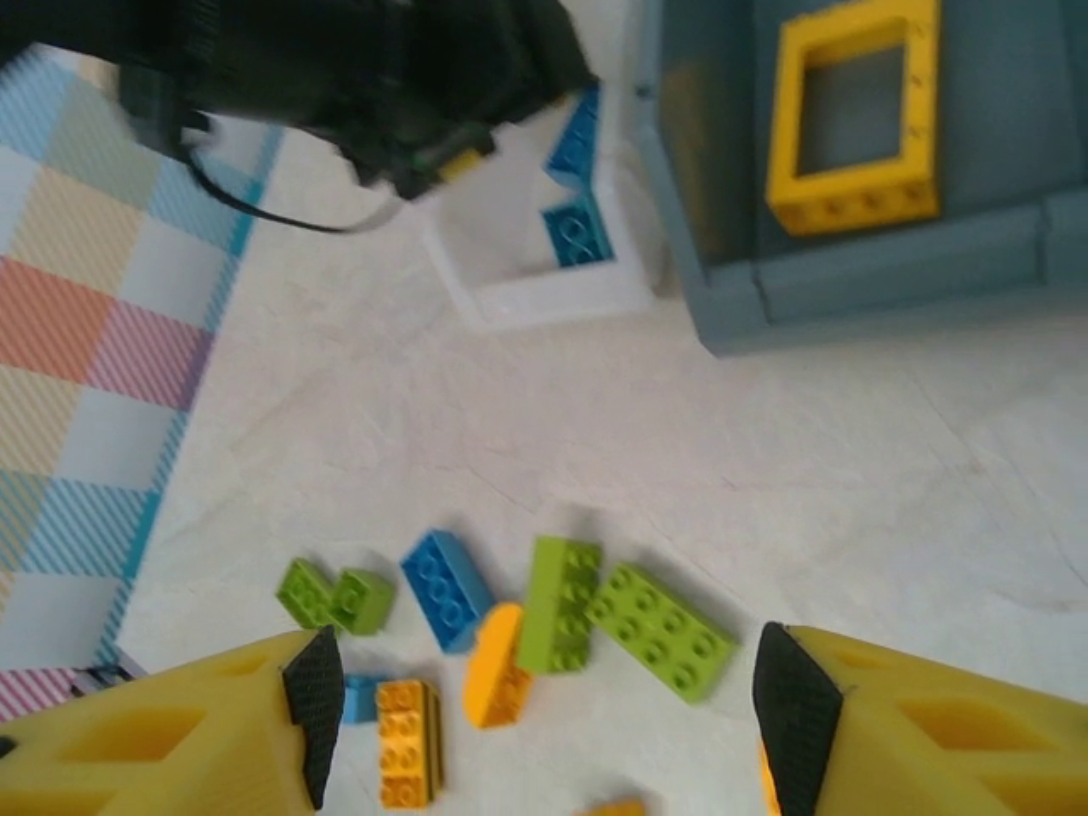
Query: Jaw opening for the green brick @ 674,641, in centimeters? Answer in JSON.
Result: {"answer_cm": 3.3}
Query: Estimate the actual length of the green brick @ 674,641. (in centimeters) Answer in JSON.
Result: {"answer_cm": 6.5}
Query: distance camera the green lego @ 361,604
(in centimeters) Answer in JSON.
Result: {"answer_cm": 40.3}
Query: In this picture, how far from the camera is the grey bin @ 1007,242, in centimeters? Answer in JSON.
Result: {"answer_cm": 21.9}
Query: The yellow brick @ 889,191 — depth, in centimeters? Answer in JSON.
Result: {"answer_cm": 27.5}
